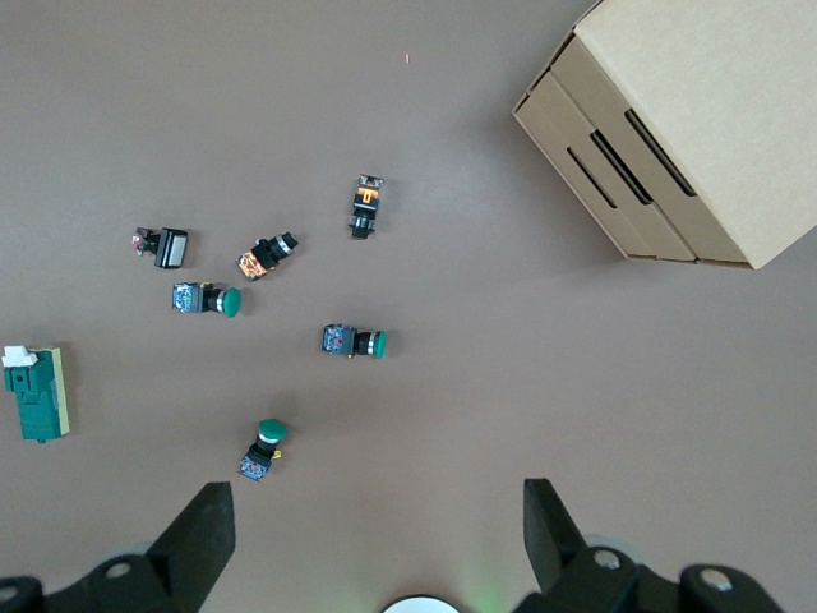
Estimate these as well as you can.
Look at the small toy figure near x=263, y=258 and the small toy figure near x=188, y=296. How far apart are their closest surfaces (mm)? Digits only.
20
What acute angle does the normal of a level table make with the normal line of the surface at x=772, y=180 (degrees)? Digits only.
1
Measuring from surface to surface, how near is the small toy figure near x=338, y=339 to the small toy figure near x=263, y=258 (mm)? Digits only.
100
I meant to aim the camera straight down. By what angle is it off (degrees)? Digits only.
8
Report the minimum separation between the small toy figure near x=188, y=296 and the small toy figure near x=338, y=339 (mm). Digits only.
113
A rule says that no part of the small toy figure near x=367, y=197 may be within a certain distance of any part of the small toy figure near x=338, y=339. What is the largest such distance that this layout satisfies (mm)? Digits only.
111
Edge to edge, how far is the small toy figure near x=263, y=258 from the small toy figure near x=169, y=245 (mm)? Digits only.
72
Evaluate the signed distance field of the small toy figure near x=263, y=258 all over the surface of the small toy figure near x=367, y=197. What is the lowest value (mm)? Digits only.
69
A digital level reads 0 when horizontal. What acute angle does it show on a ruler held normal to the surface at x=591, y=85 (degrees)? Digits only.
1
